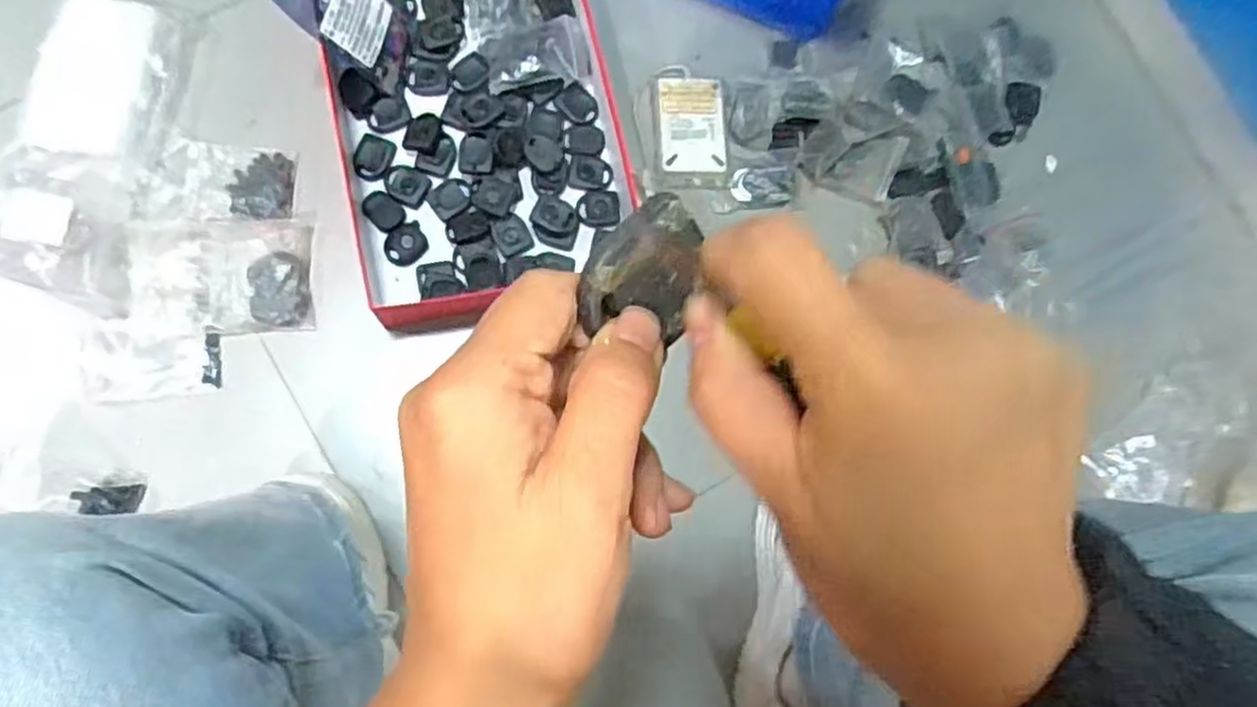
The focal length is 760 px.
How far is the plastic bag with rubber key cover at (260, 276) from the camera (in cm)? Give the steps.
Edges: (259, 221), (259, 333)
Physical span ≈ 9.5 cm
Span in the image = 333 - 221 = 112 px
Distance = focal length · physical span / span in the image = 760 · 9.5 / 112 = 64.5 cm
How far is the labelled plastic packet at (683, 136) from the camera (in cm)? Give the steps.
Edges: (683, 67), (683, 190)
Physical span ≈ 11.3 cm
Span in the image = 190 - 67 = 123 px
Distance = focal length · physical span / span in the image = 760 · 11.3 / 123 = 69.8 cm
